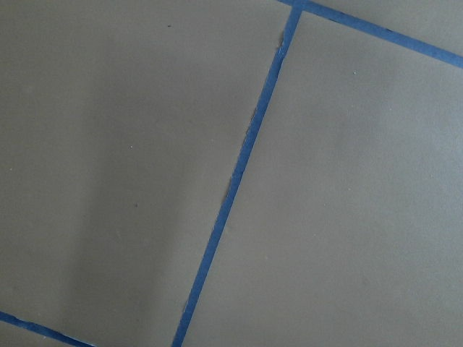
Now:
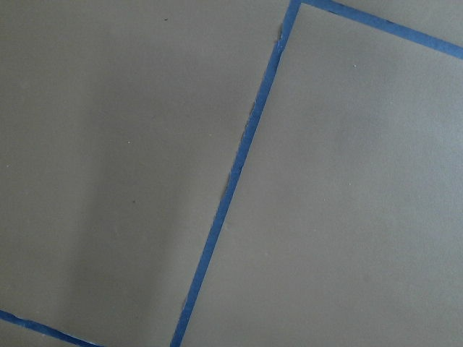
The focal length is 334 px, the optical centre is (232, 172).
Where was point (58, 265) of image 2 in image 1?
[60, 268]
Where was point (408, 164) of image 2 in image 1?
[406, 170]
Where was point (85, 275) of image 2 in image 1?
[87, 278]
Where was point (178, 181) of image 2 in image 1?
[179, 185]
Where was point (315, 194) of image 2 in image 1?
[315, 198]
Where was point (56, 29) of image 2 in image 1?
[61, 34]
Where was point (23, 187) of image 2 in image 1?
[26, 190]
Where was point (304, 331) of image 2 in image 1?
[303, 334]
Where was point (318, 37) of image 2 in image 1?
[319, 44]
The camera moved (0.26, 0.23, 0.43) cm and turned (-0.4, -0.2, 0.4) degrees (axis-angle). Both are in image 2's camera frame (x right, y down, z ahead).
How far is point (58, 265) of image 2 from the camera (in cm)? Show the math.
Match in image 1: (60, 268)
Lens distortion: small
Corrected for the turn = (60, 268) rotated by (0.4, 0.2, -0.4) degrees = (62, 267)
Parallax in x = 62 - 58 = 4 px, too small to triangulate
Estimated depth ≈ 34.9 cm
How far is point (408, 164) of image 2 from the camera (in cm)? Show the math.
Match in image 1: (406, 170)
Lens distortion: small
Corrected for the turn = (406, 170) rotated by (0.4, 0.2, -0.4) degrees = (407, 166)
Parallax in y = 166 - 164 = 2 px, too small to triangulate
Estimated depth ≈ 32.8 cm
